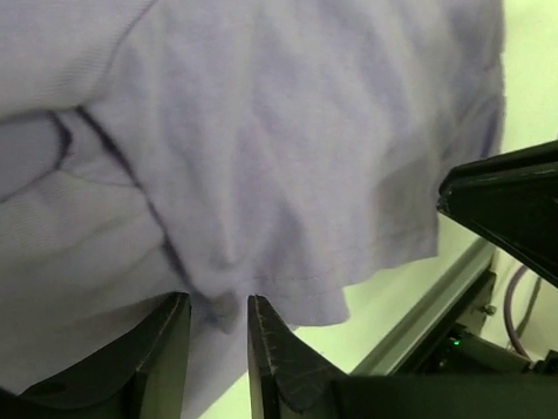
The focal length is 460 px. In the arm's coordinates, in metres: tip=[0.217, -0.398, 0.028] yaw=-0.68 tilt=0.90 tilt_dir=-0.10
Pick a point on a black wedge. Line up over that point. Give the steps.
Black wedge: pixel (548, 214)
Spot straight below the gripper: (209, 301)
Gap right in the picture ≈ 0.102 m
Gap up in the picture ≈ 0.022 m
Picture right, in the arm's axes = (cos(yaw), sin(yaw)) = (cos(-0.68), sin(-0.68)) = (0.778, -0.629)
Picture up, in the arm's axes = (-sin(yaw), cos(yaw)) = (0.629, 0.778)
Move = gap right × picture right + gap up × picture up = 0.102 × (0.778, -0.629) + 0.022 × (0.629, 0.778) = (0.093, -0.047) m
Goal = tip + move = (0.217, -0.398) + (0.093, -0.047) = (0.310, -0.445) m
Length of the move = √(0.093² + (-0.047)²) = 0.104 m
Already lined up (within 0.02 m)? 0.104 ≥ 0.02, so no
